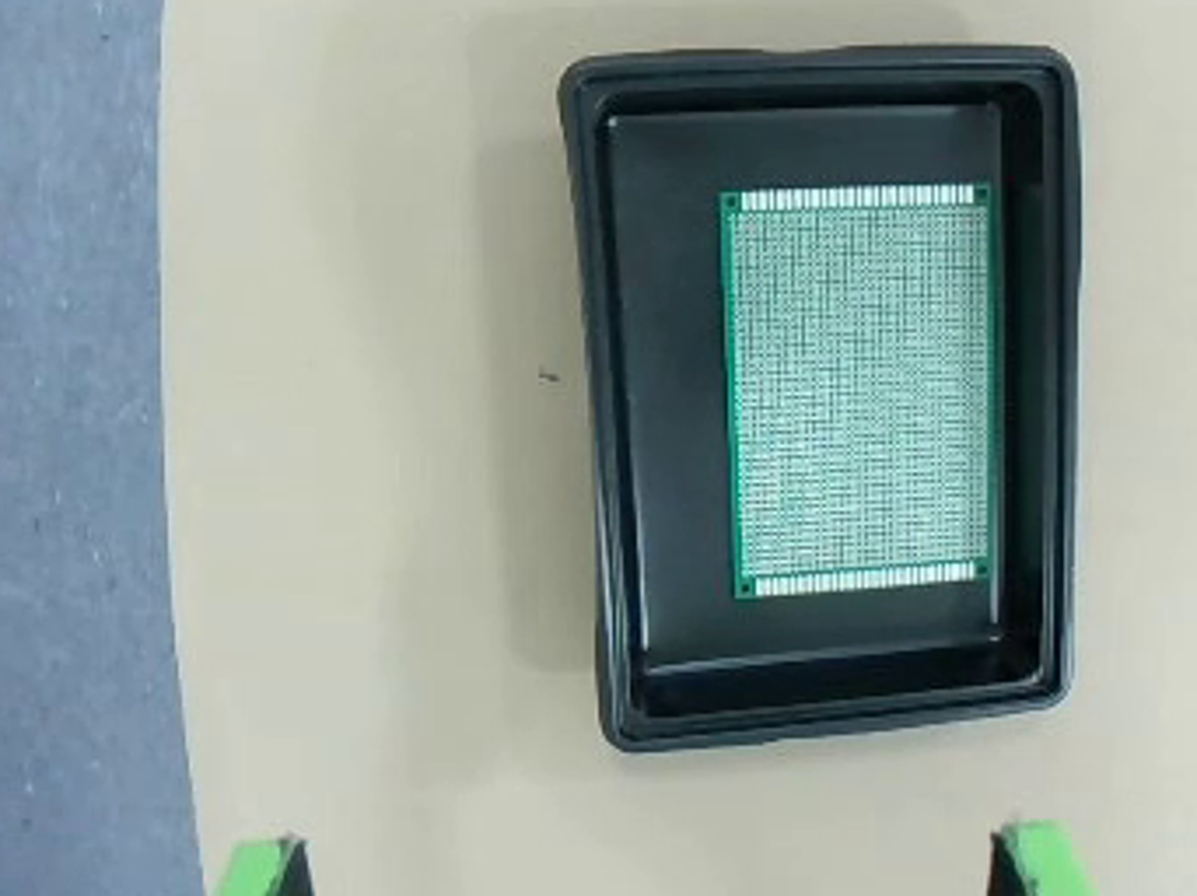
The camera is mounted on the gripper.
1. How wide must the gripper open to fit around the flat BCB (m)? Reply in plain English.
The span of the flat BCB from edge to edge is 0.079 m.
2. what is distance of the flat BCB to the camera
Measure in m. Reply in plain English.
From the viewpoint of this photo, the flat BCB is 0.360 m away.
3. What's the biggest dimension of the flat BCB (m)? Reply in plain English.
Along its longest axis, the flat BCB measures 0.119 m.
